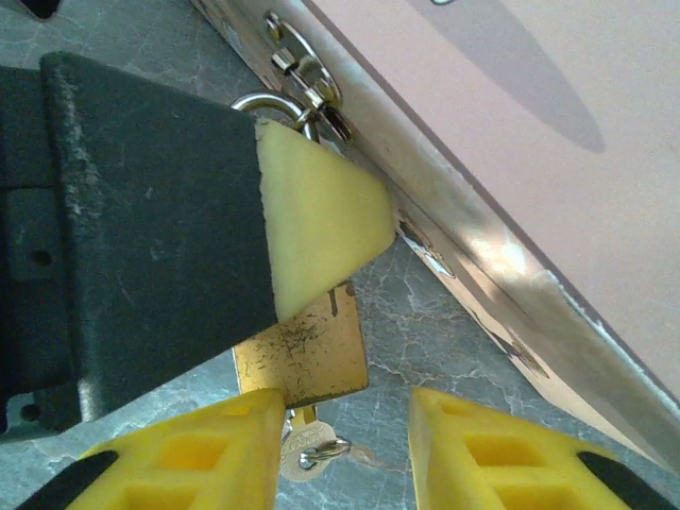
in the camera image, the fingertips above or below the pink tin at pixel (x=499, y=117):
below
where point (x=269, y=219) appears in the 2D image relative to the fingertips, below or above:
above
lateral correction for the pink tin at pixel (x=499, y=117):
right
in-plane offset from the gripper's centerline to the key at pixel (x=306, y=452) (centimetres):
0.9 left / 1.5 down
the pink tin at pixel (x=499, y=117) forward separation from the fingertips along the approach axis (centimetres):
0.6
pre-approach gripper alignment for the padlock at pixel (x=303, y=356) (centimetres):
1.0 left / 1.1 up
